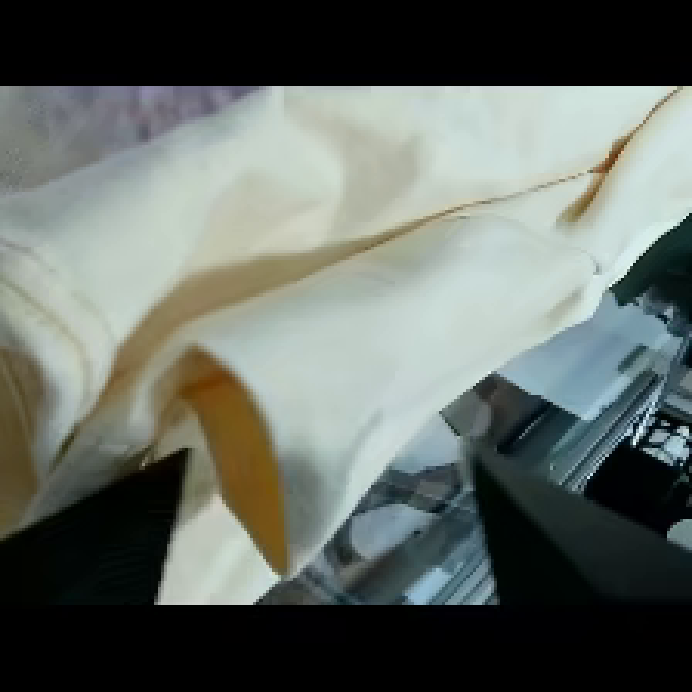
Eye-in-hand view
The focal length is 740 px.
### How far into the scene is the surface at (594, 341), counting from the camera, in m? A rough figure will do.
0.72 m.

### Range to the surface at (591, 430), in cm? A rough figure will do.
80 cm.

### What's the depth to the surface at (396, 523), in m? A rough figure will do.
0.50 m.

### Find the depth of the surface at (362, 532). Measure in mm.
471 mm.

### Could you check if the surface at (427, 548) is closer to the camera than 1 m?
Yes.

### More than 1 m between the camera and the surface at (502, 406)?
No.

